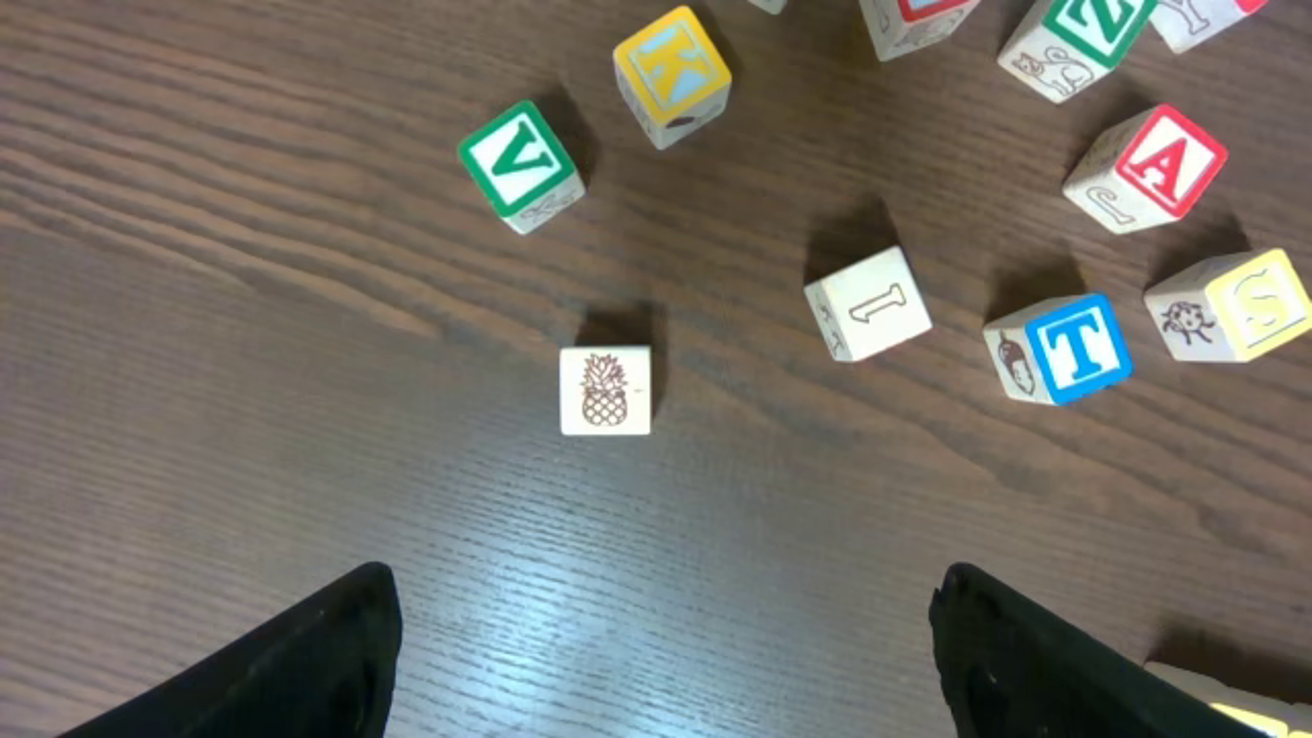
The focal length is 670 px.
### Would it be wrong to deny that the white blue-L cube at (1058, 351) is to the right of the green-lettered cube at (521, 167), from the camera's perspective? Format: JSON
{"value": "yes"}

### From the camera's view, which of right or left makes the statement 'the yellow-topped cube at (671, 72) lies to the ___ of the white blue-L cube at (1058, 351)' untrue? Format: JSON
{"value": "right"}

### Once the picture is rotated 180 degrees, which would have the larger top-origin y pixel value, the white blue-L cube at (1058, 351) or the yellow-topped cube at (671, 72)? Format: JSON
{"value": "the yellow-topped cube"}

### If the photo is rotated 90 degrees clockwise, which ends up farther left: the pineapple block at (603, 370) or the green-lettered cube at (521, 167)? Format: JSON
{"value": "the pineapple block"}

